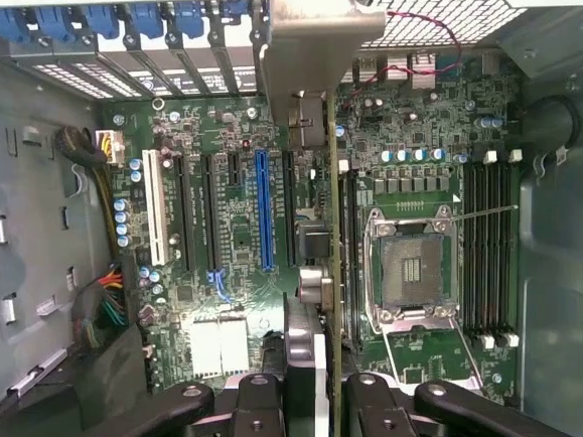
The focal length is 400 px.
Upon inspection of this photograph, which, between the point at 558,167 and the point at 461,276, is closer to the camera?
the point at 558,167

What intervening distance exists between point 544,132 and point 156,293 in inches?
12.44

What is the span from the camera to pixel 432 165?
12.40 inches

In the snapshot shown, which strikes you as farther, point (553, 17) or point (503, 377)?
point (503, 377)

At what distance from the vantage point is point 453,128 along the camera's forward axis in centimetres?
31.4

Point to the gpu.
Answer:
(314, 244)

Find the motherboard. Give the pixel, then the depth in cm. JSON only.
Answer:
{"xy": [216, 282], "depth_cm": 31.1}

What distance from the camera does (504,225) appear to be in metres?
0.319

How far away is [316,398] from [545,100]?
28.0cm

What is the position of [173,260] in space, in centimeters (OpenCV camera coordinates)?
(-9.2, 3.3, 30.7)

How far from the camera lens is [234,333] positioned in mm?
313

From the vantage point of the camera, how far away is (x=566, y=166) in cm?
27.2

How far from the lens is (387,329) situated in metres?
0.311

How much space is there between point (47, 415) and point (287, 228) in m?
0.189

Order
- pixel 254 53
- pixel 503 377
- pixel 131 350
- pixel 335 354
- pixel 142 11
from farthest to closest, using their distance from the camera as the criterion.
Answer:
1. pixel 503 377
2. pixel 131 350
3. pixel 254 53
4. pixel 142 11
5. pixel 335 354

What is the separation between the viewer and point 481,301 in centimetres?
32.5

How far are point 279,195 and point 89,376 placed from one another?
0.571 feet

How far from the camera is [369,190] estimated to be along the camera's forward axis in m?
0.314

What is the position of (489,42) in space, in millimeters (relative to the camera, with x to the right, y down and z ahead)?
(133, -118, 268)
